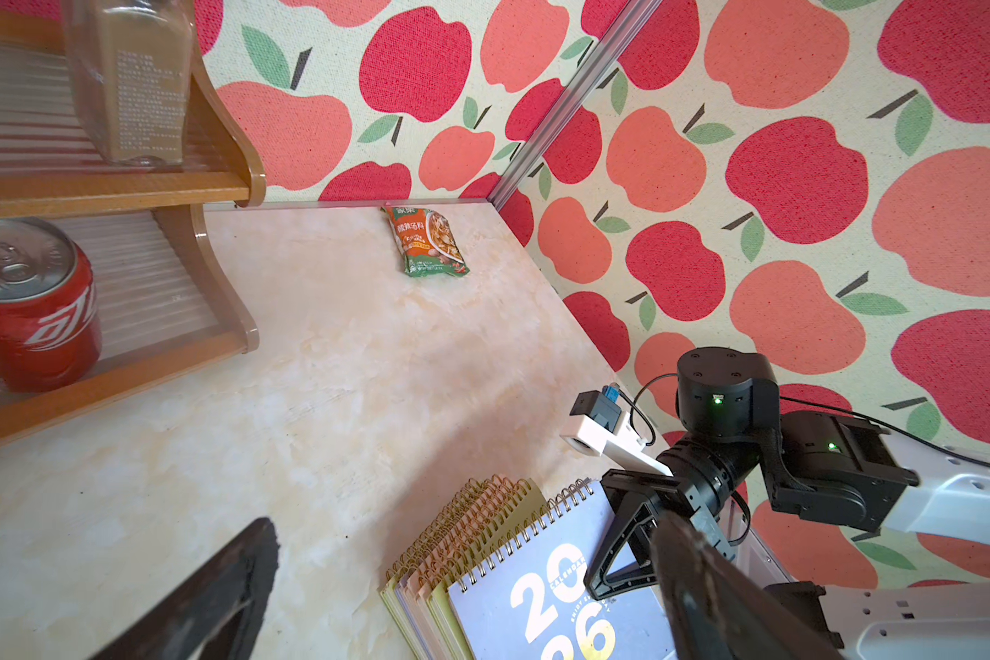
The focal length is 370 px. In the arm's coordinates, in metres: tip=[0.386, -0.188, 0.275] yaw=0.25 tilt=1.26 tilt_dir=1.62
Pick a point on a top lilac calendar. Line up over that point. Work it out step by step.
Top lilac calendar: pixel (537, 606)
Spot straight below the gripper: (262, 625)
Offset right in the image: about 0.168 m
Offset up in the image: about 0.011 m
Image right, in the arm's axes = (cos(yaw), sin(yaw)) = (cos(0.25), sin(0.25)) = (0.969, 0.247)
Image up, in the arm's axes = (-sin(yaw), cos(yaw)) = (-0.247, 0.969)
Move = offset right * image right + offset up * image up = 0.168 * (0.969, 0.247) + 0.011 * (-0.247, 0.969) = (0.160, 0.052) m
New position = tip + move = (0.386, -0.188) + (0.160, 0.052) = (0.546, -0.136) m
Length of the move = sqrt(0.160^2 + 0.052^2) = 0.168 m
Already lined up (within 0.02 m)? 0.168 >= 0.02, so no
